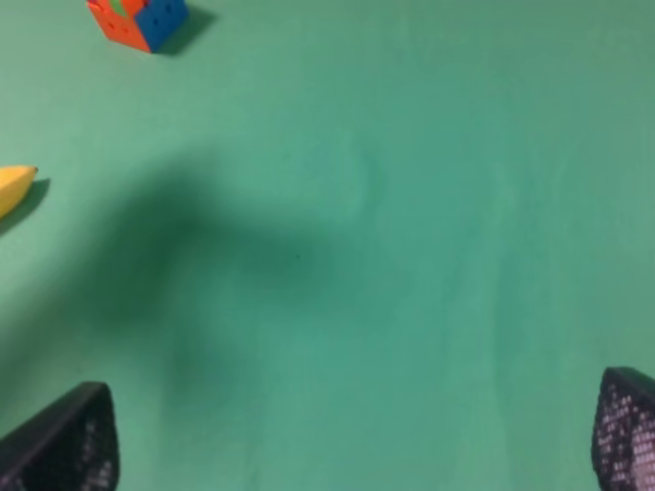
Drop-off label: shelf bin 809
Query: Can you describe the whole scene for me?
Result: A green surface fills most of the view, with a soft shadow falling across its left side. A multicoloured puzzle cube is cut off by the top edge, and the tip of a yellow object shows at the left edge. Two dark, speckled gripper fingers reach in from the bottom corners.
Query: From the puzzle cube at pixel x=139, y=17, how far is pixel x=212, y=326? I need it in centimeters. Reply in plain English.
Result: Between the puzzle cube at pixel x=139, y=17 and pixel x=212, y=326, the distance is 28.4 cm.
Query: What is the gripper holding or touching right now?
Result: Nothing; it's empty.
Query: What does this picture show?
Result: It shows an open gripper over a mostly bare green surface, with a puzzle cube and part of a yellow object near the edges.
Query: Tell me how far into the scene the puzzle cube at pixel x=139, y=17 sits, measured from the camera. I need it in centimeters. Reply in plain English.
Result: The distance from the camera to the puzzle cube at pixel x=139, y=17 is 50.9 cm.
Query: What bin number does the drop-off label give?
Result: Bin 809
